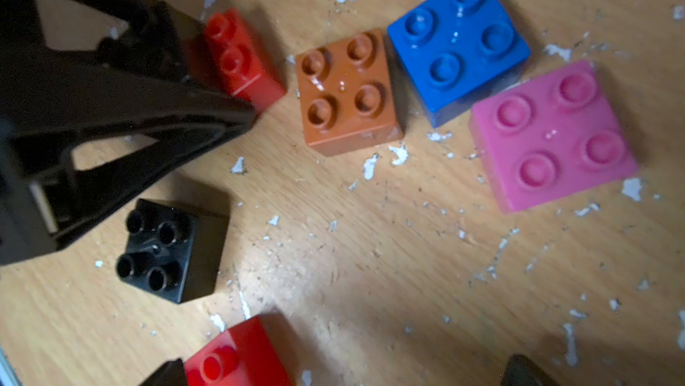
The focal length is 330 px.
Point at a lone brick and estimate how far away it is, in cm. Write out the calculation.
Pixel: (173, 252)
Opposite edges: (127, 240), (219, 262)
Size in pixels = √((219 - 127)² + (262 - 240)²) = 95 px
Actual size ≈ 3.6 cm
Depth = focal length · actual size / size in pixels = 330 · 3.6 / 95 = 12.5 cm
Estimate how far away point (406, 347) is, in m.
0.114
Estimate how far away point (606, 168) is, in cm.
8.4
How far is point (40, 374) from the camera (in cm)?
16.5
